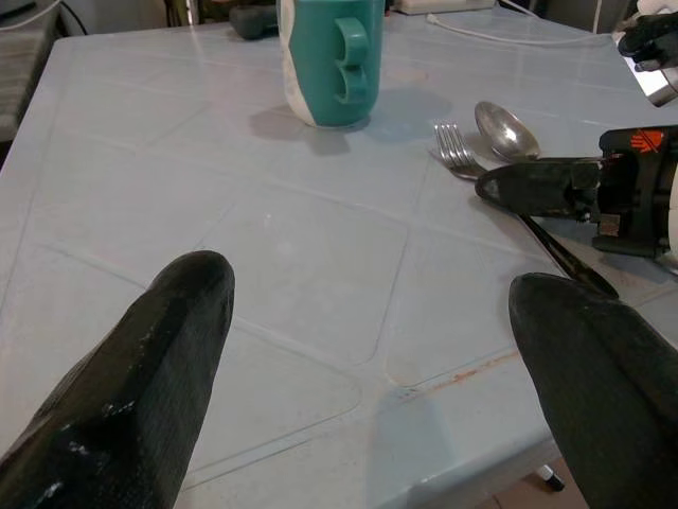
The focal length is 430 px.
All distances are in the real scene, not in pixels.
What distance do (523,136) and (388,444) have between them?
0.795 feet

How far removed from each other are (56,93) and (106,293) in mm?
350

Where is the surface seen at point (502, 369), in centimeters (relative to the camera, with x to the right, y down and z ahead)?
(6.5, 4.7, 17.4)

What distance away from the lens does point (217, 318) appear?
90 millimetres

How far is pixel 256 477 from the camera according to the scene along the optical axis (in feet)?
0.462

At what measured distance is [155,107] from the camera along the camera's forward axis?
1.316ft

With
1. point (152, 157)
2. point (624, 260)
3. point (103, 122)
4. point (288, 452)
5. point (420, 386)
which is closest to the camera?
point (288, 452)

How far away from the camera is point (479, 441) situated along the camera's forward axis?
151 mm

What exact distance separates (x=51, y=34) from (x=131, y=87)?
38.6cm

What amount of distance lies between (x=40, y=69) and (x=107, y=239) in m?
0.439

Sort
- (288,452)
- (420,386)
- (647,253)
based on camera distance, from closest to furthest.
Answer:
(288,452), (420,386), (647,253)

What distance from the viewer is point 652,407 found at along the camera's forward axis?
58mm

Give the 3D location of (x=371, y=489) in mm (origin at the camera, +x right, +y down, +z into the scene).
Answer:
(9, 76, 139)

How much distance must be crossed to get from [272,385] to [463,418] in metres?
0.073

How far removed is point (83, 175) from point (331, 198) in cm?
17.9

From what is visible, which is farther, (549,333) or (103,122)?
(103,122)

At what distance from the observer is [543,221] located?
250 mm

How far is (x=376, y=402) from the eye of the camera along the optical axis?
0.533 feet

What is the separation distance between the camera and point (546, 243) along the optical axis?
9.24 inches

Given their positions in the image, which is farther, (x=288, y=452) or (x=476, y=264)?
(x=476, y=264)

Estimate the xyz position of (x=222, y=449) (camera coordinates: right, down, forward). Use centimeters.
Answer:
(-4.1, 6.8, 14.8)

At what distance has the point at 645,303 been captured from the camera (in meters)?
0.201

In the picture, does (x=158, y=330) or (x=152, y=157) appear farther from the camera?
(x=152, y=157)
